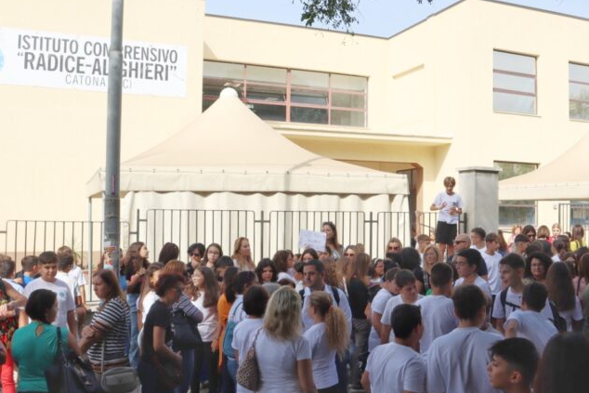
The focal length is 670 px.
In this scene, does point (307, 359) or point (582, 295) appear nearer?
point (307, 359)

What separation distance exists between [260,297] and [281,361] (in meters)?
0.68

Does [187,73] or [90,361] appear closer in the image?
[90,361]

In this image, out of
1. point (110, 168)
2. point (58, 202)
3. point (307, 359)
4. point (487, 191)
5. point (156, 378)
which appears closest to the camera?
point (307, 359)

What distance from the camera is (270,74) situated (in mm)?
22449

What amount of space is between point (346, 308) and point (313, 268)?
517 mm

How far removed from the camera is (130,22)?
63.6 ft

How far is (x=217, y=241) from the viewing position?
524 inches

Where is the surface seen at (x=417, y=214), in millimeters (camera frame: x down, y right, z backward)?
(364, 2532, -13511)

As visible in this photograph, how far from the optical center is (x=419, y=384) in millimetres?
3833

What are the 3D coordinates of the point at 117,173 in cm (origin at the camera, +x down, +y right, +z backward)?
(-34, -260, -1015)

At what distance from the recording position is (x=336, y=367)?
18.5ft

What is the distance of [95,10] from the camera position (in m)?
19.1

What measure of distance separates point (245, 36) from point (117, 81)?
12.3m

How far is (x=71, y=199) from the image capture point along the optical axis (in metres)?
18.9

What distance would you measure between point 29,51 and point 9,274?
1228cm

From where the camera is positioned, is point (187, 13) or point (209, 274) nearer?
point (209, 274)

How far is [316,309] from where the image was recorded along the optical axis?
5043 millimetres

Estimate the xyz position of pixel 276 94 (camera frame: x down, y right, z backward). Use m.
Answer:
(-3.42, -0.58, -22.54)

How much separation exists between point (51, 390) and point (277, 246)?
8.33m

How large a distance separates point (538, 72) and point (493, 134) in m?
2.91

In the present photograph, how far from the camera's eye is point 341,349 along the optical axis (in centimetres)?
514

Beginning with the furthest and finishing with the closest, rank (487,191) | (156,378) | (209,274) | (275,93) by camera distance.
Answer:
1. (275,93)
2. (487,191)
3. (209,274)
4. (156,378)
